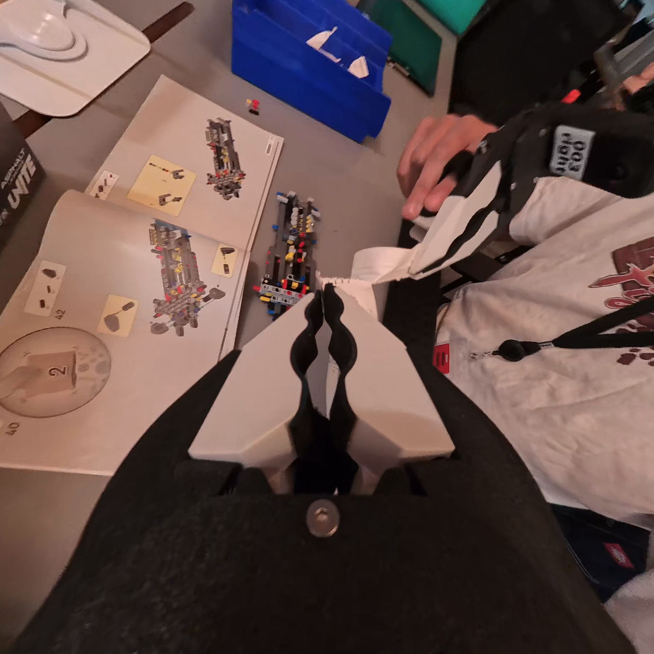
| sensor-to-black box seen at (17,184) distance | 269 millimeters |
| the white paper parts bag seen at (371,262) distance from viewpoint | 219 millimeters |
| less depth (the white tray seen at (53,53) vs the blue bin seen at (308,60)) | the white tray |
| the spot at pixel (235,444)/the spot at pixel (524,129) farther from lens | the spot at pixel (524,129) |
